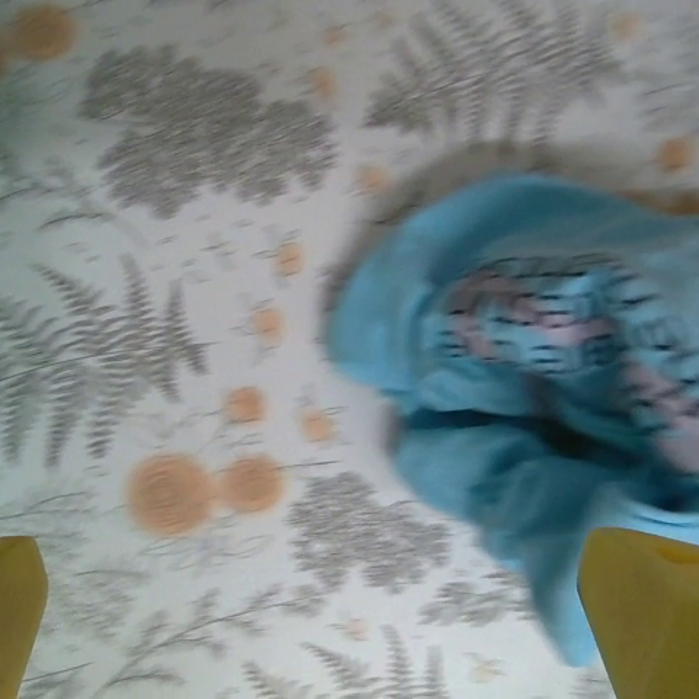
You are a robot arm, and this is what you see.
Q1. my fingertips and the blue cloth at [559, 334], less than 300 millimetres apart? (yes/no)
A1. Yes

